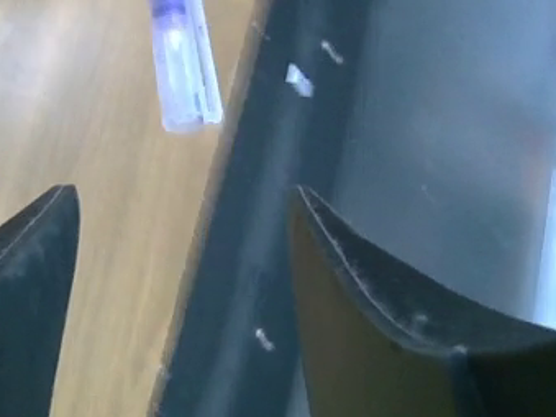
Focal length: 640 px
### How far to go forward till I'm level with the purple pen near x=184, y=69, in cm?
2.3

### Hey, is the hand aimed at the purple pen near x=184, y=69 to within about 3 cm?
Yes

